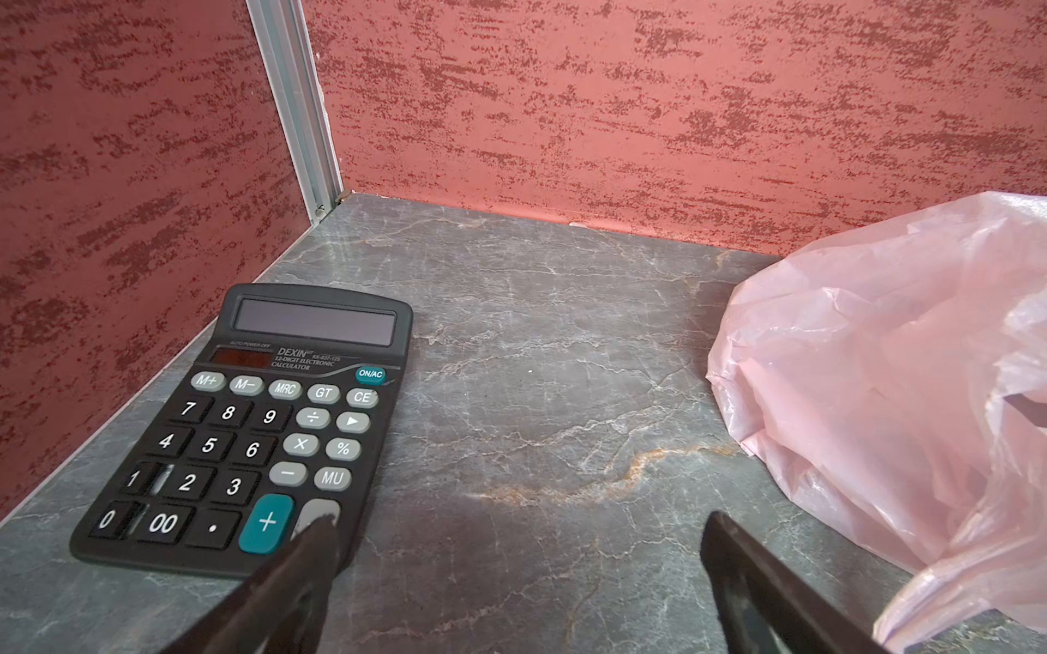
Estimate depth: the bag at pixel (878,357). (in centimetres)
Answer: Approximately 19.2 cm.
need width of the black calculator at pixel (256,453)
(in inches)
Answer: Approximately 4.8 in.
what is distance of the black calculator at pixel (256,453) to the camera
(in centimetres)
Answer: Approximately 18.3 cm.
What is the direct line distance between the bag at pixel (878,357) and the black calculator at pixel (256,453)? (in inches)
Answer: Approximately 12.7 in.
